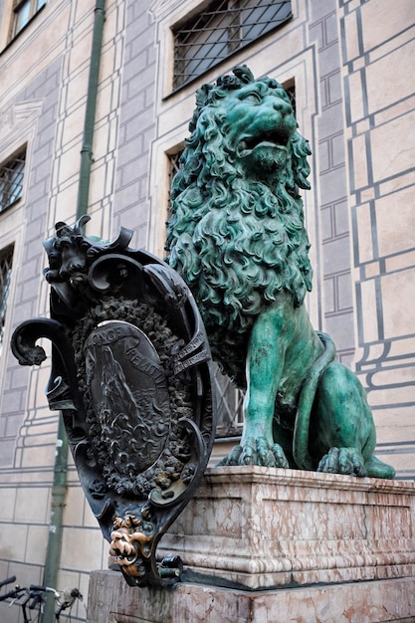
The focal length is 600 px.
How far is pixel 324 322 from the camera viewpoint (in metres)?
3.96

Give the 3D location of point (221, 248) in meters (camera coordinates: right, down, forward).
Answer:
(0.04, -0.20, 1.88)

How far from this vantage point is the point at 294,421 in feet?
6.84

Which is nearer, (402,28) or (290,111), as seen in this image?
(290,111)

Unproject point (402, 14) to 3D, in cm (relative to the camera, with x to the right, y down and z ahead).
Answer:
(135, -206, 414)

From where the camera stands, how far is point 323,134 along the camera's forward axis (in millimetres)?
4410

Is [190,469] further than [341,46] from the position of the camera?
No

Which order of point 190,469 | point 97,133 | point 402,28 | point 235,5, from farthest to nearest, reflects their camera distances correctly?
point 97,133
point 235,5
point 402,28
point 190,469

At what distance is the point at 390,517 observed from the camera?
2.06 m

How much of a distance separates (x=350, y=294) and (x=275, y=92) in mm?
2029

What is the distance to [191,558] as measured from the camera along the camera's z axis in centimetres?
160

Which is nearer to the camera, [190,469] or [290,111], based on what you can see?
[190,469]

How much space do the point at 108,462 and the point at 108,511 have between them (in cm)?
15

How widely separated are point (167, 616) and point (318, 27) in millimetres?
4559

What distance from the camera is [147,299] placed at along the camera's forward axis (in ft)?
5.55

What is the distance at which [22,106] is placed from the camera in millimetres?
8648

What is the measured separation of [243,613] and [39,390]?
17.9ft

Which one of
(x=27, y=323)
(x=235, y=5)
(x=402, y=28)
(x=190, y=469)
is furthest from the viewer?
(x=235, y=5)

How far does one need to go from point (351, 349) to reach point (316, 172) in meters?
1.39

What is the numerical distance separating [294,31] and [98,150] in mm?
2829

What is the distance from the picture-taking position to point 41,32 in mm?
8734

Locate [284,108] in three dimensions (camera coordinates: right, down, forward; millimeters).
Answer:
(256, -677, 1991)

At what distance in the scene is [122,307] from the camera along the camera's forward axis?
1.72m
